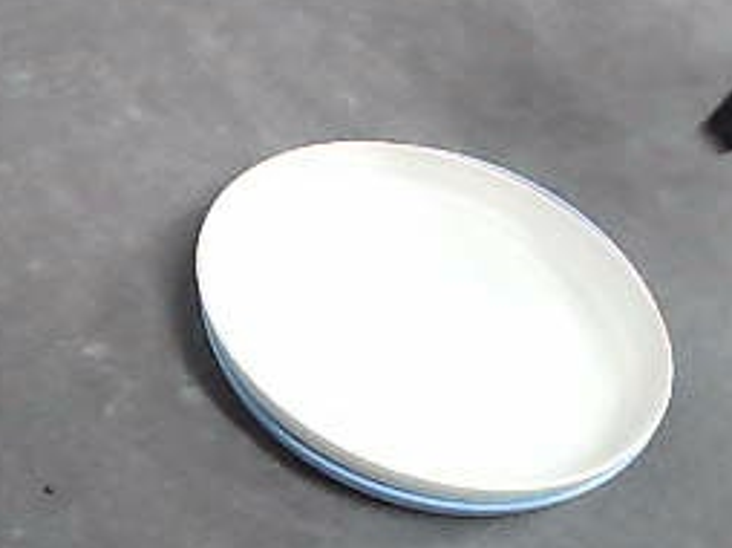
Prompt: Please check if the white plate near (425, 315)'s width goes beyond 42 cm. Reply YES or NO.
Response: NO

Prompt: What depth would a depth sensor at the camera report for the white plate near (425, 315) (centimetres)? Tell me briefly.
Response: From the lens, the white plate near (425, 315) is about 56.4 cm away.

